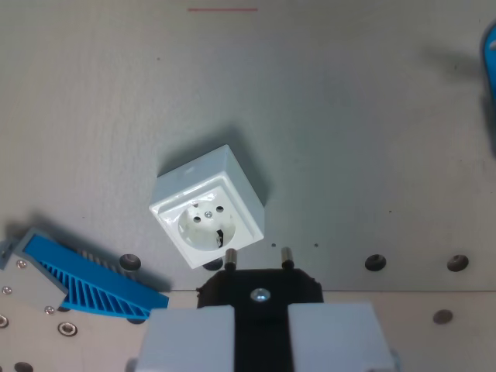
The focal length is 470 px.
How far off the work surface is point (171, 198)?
0.044m.
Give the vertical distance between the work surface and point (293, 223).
0.000m.
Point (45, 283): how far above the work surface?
0.040m.
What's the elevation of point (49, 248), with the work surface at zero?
0.017m.
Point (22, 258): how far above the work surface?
0.041m.
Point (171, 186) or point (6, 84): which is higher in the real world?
Point (171, 186).
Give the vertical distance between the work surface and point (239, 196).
0.046m.
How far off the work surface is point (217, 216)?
0.033m.
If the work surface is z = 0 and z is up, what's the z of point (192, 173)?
0.025m.
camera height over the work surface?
0.313m.
